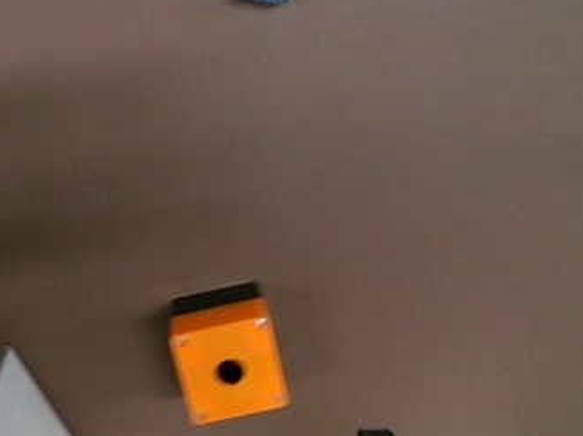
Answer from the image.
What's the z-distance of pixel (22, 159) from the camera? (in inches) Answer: I'd say 20 in.
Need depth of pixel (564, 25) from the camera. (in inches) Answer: Depth: 21 in.
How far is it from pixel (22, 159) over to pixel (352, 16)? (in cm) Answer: That's roughly 26 cm.
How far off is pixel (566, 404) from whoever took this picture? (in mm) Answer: 637 mm or so.
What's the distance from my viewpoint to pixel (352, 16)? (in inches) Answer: About 20 in from the camera.
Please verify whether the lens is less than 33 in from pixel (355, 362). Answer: yes
